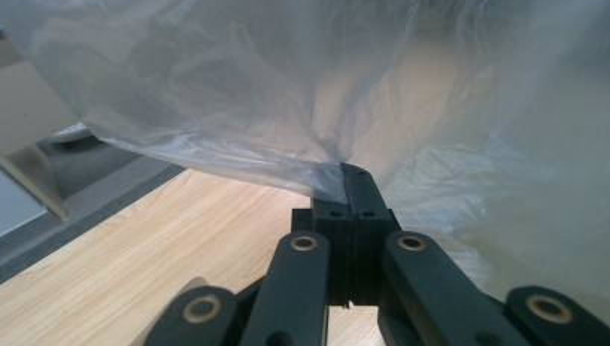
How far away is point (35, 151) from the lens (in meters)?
1.497

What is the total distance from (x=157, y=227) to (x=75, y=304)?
3.87 inches

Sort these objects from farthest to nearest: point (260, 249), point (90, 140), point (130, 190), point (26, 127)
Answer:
point (90, 140), point (130, 190), point (26, 127), point (260, 249)

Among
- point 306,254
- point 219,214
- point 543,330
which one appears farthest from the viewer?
point 219,214

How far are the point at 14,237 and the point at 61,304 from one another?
125.2 cm

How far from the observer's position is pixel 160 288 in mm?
295

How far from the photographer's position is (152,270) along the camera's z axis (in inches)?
12.26

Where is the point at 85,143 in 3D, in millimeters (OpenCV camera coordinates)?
(-1151, -153, 1686)

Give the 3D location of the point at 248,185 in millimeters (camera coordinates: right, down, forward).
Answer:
(-66, 15, 377)

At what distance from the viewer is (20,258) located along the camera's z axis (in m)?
1.177

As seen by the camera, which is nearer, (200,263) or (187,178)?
(200,263)

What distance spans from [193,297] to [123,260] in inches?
12.59

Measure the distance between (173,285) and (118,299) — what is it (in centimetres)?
5.2

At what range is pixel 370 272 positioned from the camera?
8.3cm

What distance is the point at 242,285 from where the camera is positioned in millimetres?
283

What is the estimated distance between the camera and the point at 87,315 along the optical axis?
28.8 centimetres

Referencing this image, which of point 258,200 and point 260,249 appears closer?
point 260,249

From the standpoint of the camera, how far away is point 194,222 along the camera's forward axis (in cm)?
34.8

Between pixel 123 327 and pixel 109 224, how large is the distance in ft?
0.456

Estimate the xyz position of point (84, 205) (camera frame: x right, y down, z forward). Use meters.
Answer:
(-0.921, 0.134, 1.340)

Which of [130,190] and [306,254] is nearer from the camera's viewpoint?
[306,254]

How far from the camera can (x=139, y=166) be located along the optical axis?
147.0 cm
